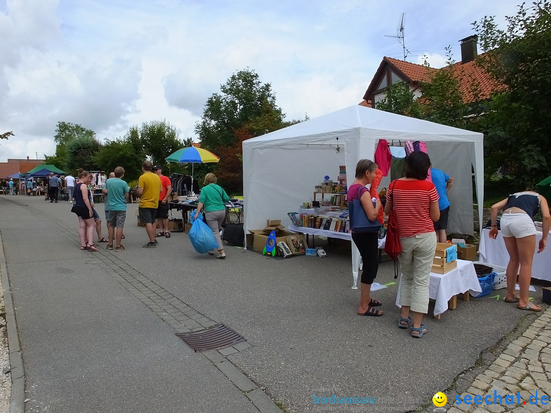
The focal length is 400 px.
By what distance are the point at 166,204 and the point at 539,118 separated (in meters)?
8.93

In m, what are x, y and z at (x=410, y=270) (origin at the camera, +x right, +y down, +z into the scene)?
(1.40, 0.66, 4.15)

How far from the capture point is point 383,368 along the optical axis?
133 inches

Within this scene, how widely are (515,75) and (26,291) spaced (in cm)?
1041

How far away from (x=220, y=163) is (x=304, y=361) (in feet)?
70.5

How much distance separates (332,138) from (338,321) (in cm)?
316

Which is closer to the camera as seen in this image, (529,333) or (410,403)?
(410,403)

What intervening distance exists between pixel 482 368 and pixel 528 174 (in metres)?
7.30

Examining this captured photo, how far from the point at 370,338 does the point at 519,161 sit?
7.55 m

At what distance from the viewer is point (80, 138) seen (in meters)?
39.1

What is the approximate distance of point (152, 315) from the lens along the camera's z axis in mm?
4711

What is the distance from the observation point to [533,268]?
229 inches

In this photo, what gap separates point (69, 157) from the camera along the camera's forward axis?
3884 cm

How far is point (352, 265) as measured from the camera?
586 centimetres

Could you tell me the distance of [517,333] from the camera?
13.5 ft

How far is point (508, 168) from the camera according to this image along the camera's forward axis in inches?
411

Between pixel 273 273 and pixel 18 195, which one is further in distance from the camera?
pixel 18 195

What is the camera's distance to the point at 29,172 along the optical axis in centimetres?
3400

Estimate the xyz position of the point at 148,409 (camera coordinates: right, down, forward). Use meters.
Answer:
(-0.89, 1.43, 2.82)

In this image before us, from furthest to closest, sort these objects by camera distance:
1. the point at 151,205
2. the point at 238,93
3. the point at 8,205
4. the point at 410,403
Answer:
the point at 238,93 → the point at 8,205 → the point at 151,205 → the point at 410,403

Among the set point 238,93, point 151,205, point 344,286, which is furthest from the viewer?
point 238,93

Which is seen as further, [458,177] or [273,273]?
[458,177]

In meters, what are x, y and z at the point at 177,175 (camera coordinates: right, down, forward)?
(-3.46, -1.11, 14.20)
